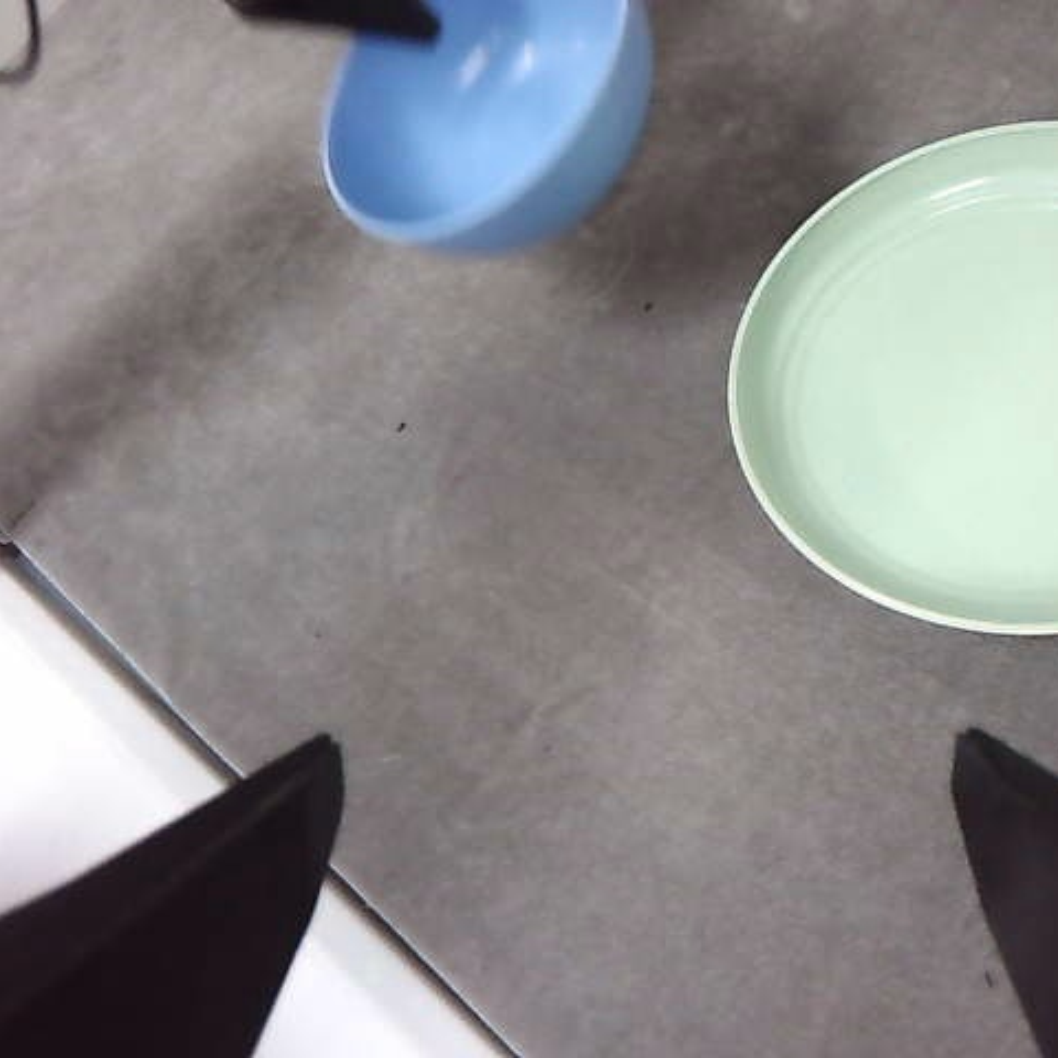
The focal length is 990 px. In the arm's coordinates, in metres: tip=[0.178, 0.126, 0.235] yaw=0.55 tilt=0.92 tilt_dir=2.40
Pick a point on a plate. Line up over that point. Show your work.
Plate: pixel (1041, 364)
Spot straight below the gripper: (888, 946)
Offset right in the picture ~ 0.077 m
Offset up in the picture ~ 0.190 m
Picture right, in the arm's axes = (cos(yaw), sin(yaw)) = (cos(0.55), sin(0.55)) = (0.853, 0.523)
Picture up, in the arm's axes = (-sin(yaw), cos(yaw)) = (-0.523, 0.853)
Move = offset right * picture right + offset up * picture up = 0.077 * (0.853, 0.523) + 0.190 * (-0.523, 0.853) = (-0.034, 0.202) m
New position = tip + move = (0.178, 0.126) + (-0.034, 0.202) = (0.144, 0.328) m
Length of the move = sqrt((-0.034)**2 + 0.202**2) = 0.205 m
Lined up to begin with (within 0.02 m)? 0.205 >= 0.02, so no
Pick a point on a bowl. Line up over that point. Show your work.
Bowl: pixel (501, 122)
Spot straight below the gripper: (888, 946)
Offset right in the picture ~ -0.116 m
Offset up in the picture ~ 0.316 m
Picture right, in the arm's axes = (cos(yaw), sin(yaw)) = (cos(0.55), sin(0.55)) = (0.853, 0.523)
Picture up, in the arm's axes = (-sin(yaw), cos(yaw)) = (-0.523, 0.853)
Move = offset right * picture right + offset up * picture up = -0.116 * (0.853, 0.523) + 0.316 * (-0.523, 0.853) = (-0.264, 0.209) m
New position = tip + move = (0.178, 0.126) + (-0.264, 0.209) = (-0.086, 0.335) m
Length of the move = sqrt((-0.264)**2 + 0.209**2) = 0.337 m
Lined up to begin with (within 0.02 m)? 0.337 >= 0.02, so no
